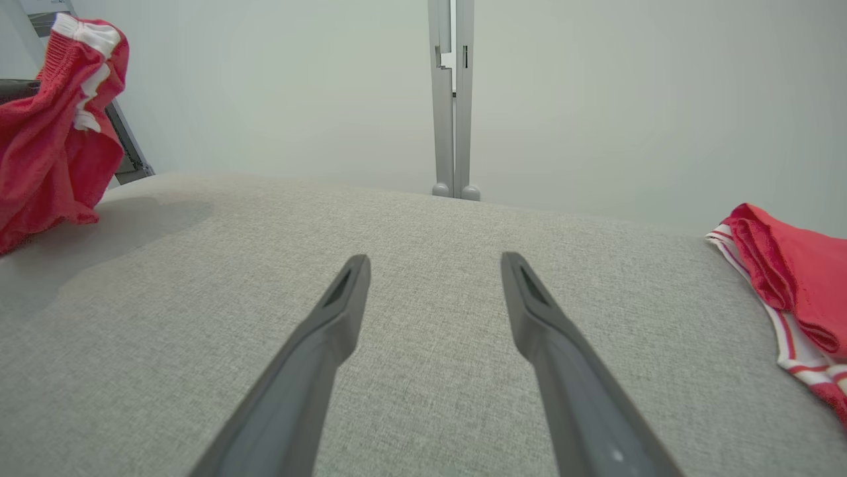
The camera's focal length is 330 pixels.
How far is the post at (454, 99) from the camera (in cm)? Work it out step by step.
Real span ≈ 7.6 cm
Edges: (432, 100), (471, 99)
Apparent span = √((471 − 432)² + (100 − 99)²) = 39 px
Distance = focal length × real span ÷ apparent span = 330 × 7.6 ÷ 39 = 64.3 cm
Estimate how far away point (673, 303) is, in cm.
21.7
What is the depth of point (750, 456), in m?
0.137
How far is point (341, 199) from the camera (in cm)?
39.5
